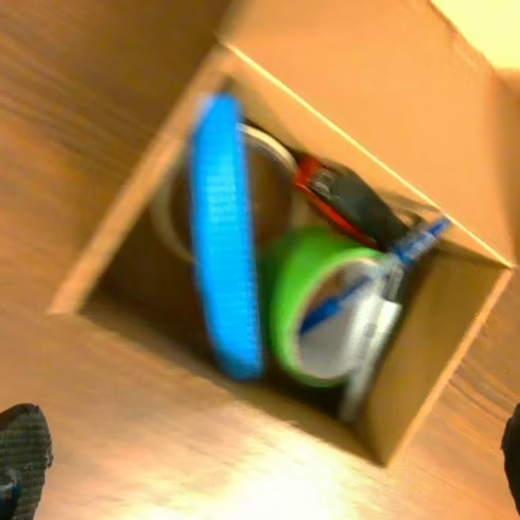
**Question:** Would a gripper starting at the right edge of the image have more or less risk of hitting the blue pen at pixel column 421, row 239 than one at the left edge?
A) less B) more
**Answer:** B) more

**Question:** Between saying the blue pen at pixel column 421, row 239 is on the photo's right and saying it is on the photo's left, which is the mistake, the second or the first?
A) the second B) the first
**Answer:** A) the second

